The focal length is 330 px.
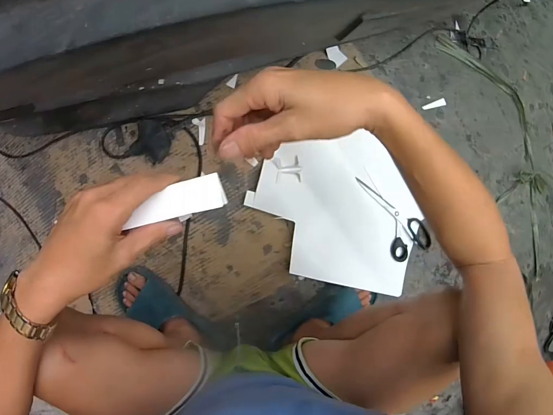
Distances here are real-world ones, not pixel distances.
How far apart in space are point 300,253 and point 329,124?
1.456 feet

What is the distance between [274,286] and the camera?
68.8cm

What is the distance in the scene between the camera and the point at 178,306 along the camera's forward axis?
24.79 inches

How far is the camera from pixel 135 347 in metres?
0.365

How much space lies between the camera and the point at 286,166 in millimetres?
648

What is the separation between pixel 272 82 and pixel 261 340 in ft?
1.902

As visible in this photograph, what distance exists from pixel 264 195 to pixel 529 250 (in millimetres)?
813

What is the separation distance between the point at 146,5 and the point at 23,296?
25.1cm

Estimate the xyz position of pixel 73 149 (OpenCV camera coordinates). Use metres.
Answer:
(-0.439, -0.120, 0.615)

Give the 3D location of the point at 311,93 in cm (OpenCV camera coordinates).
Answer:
(2.5, -7.8, 22.2)

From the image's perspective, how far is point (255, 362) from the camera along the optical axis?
48.4 cm

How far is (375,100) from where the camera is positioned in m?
0.221

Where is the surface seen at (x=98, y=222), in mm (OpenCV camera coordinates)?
(-122, 12, 207)

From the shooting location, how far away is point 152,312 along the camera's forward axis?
0.601 m

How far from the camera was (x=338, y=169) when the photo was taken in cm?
66.5

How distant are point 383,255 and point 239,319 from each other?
33.7 centimetres

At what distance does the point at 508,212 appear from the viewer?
0.752 metres
